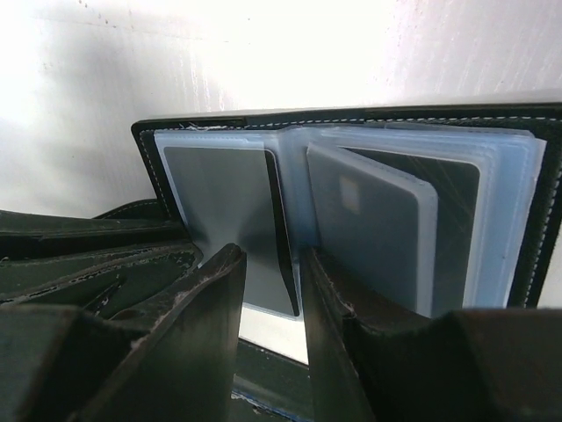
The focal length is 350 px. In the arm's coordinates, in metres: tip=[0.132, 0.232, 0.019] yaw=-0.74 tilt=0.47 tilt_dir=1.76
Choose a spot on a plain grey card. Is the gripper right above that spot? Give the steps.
Plain grey card: at (223, 184)
Going straight down, the gripper lands at: (273, 250)
Offset right in the image: about -0.024 m
Offset up in the image: about 0.027 m
Image right, in the arm's axes = (cos(yaw), sin(yaw)) = (cos(-0.74), sin(-0.74)) = (0.738, -0.674)
Image up, in the arm's axes = (-sin(yaw), cos(yaw)) = (0.674, 0.738)
Move = offset right * image right + offset up * image up = -0.024 * (0.738, -0.674) + 0.027 * (0.674, 0.738) = (0.000, 0.036) m
New position = tip + move = (0.132, 0.232) + (0.000, 0.036) = (0.132, 0.268) m
Length of the move = sqrt(0.000^2 + 0.036^2) = 0.036 m
Lined up (within 0.02 m)? 0.036 >= 0.02, so no
